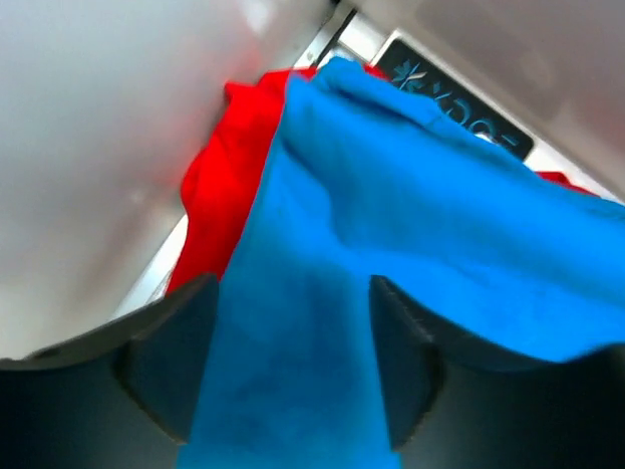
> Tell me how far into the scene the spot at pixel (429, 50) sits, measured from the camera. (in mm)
roughly 249 millimeters
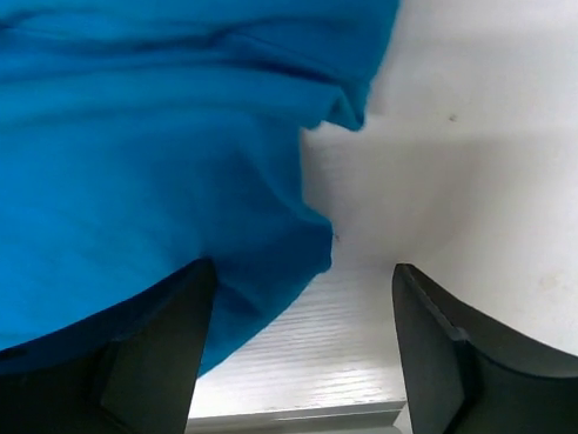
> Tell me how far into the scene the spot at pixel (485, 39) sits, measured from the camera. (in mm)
roughly 107 millimeters
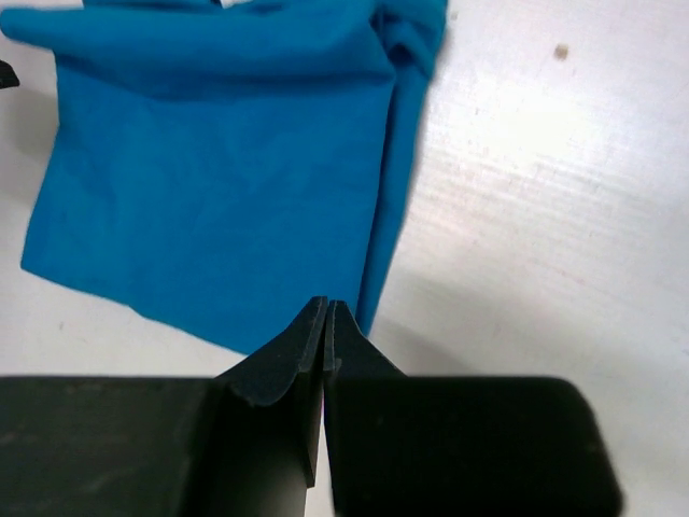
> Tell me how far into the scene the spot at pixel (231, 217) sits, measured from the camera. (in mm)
roughly 229 millimeters
